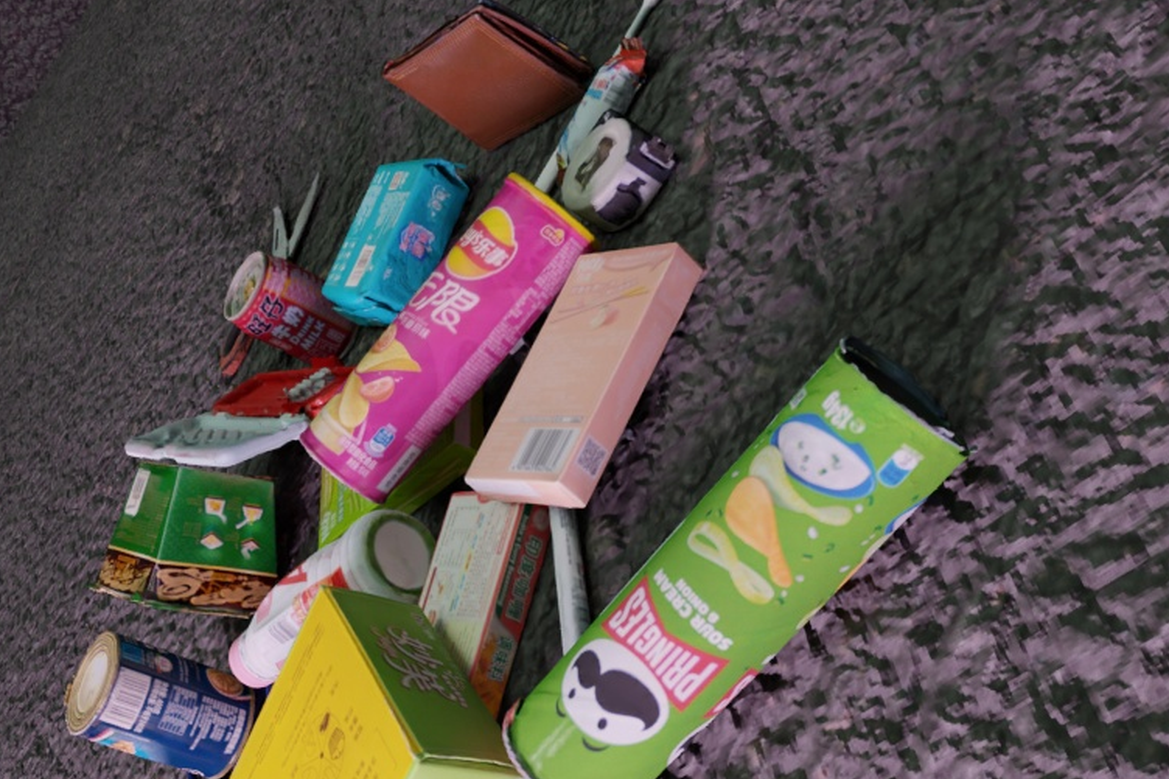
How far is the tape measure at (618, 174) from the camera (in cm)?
86.8
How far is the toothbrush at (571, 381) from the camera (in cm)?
84.2
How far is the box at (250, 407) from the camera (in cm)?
107.5
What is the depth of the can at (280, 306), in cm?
113.5
